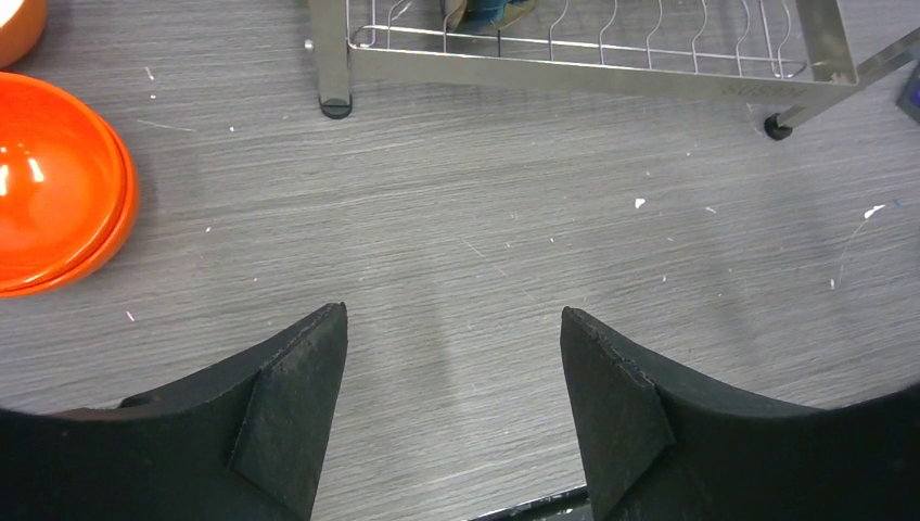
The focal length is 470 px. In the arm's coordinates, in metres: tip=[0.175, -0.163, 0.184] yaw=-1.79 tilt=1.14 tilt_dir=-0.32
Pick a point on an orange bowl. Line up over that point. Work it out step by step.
Orange bowl: at (68, 176)
Spot straight below the gripper: (399, 353)
Gap right in the image: about -0.190 m
Gap up in the image: about 0.090 m
Image right, in the arm's axes = (cos(yaw), sin(yaw)) = (cos(-1.79), sin(-1.79)) = (-0.217, -0.976)
Image up, in the arm's axes = (-sin(yaw), cos(yaw)) = (0.976, -0.217)
Move = gap right * image right + gap up * image up = -0.190 * (-0.217, -0.976) + 0.090 * (0.976, -0.217) = (0.129, 0.166) m
Goal = tip + move = (0.175, -0.163) + (0.129, 0.166) = (0.304, 0.003) m
Length of the move = sqrt(0.129^2 + 0.166^2) = 0.210 m
Lined up already (within 0.02 m)? 0.210 >= 0.02, so no
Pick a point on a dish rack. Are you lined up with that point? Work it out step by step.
Dish rack: at (691, 49)
Spot straight below the gripper: (399, 353)
Gap right in the image: about 0.247 m
Gap up in the image: about 0.269 m
Image right, in the arm's axes = (cos(yaw), sin(yaw)) = (cos(-1.79), sin(-1.79)) = (-0.217, -0.976)
Image up, in the arm's axes = (-sin(yaw), cos(yaw)) = (0.976, -0.217)
Move = gap right * image right + gap up * image up = 0.247 * (-0.217, -0.976) + 0.269 * (0.976, -0.217) = (0.209, -0.299) m
Goal = tip + move = (0.175, -0.163) + (0.209, -0.299) = (0.384, -0.462) m
Length of the move = sqrt(0.209^2 + (-0.299)^2) = 0.365 m
Lined up (within 0.02 m)? 0.365 >= 0.02, so no
